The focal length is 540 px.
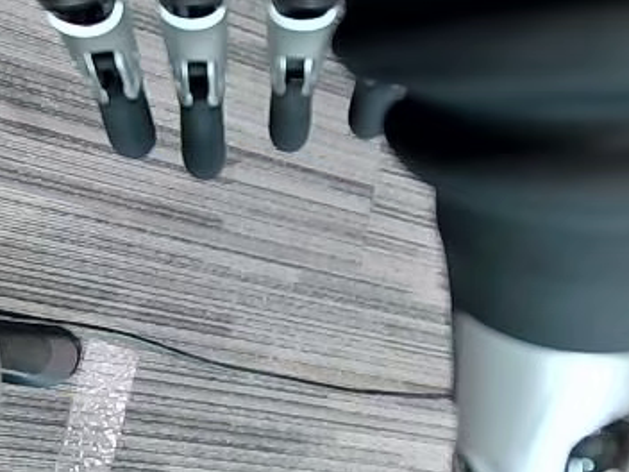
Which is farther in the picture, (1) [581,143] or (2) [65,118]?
(2) [65,118]

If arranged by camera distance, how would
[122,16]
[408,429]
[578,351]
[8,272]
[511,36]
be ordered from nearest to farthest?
[511,36]
[578,351]
[122,16]
[8,272]
[408,429]

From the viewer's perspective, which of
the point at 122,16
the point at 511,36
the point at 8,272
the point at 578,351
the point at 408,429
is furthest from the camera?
the point at 408,429

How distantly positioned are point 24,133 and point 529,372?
0.573m

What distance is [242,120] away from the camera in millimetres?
639

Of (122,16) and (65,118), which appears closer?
(122,16)

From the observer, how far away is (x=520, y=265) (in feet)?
0.228

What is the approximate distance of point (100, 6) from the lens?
10.7 cm

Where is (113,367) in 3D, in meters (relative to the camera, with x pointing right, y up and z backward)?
(-0.216, -0.141, -0.558)

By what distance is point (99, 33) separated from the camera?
11.8cm

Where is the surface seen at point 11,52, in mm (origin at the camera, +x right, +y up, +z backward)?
(-311, 189, -532)

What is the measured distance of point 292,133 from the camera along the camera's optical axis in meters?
0.161

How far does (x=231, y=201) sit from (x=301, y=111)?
0.481 m

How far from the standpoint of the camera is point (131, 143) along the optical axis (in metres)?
0.168

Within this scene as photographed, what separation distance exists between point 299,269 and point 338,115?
0.202 metres

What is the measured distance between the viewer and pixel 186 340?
0.592 m

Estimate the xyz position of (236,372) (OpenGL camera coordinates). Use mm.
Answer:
(-90, -157, -611)

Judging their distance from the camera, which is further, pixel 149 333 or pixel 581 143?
pixel 149 333

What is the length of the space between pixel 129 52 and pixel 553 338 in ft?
0.390

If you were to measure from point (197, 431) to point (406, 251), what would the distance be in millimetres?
343

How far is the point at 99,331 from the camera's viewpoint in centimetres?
55.5

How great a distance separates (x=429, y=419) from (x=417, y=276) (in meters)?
0.184

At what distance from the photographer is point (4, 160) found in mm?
523
